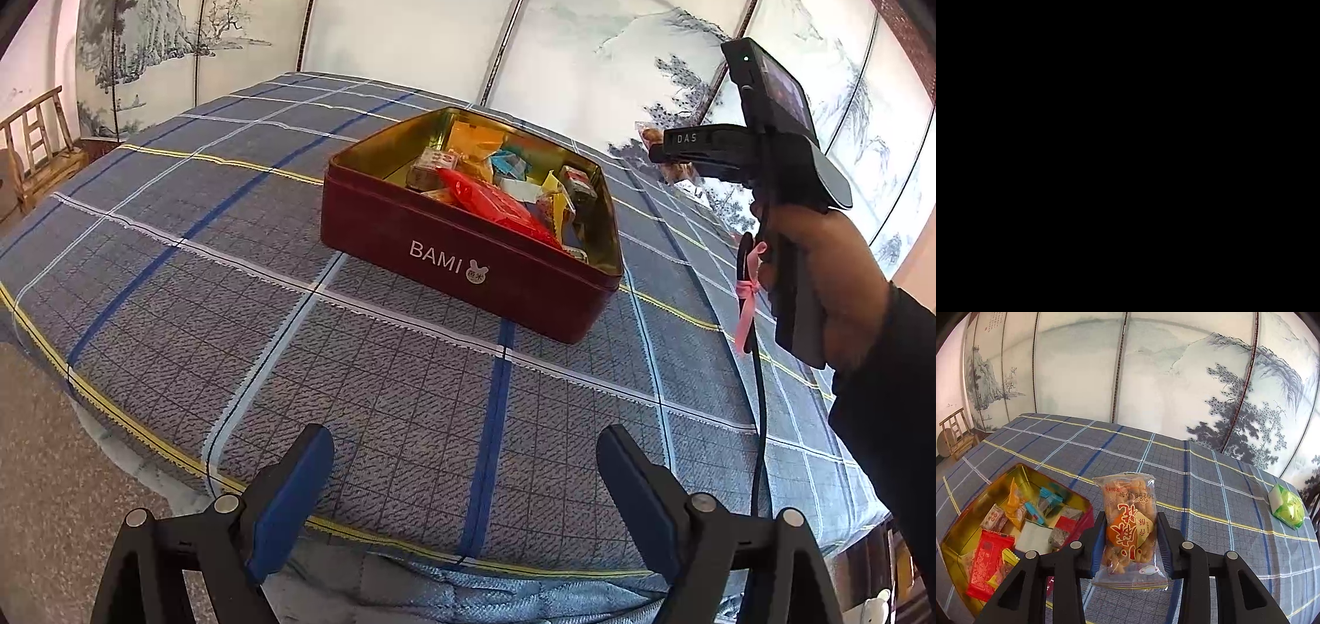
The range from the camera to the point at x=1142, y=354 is 46.3 centimetres.
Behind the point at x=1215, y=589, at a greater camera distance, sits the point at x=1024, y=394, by 57.4 centimetres.
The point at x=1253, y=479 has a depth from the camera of 36.3 centimetres.
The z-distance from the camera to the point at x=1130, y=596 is 13.9 centimetres.
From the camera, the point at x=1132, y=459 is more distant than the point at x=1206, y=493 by 6.5 centimetres.
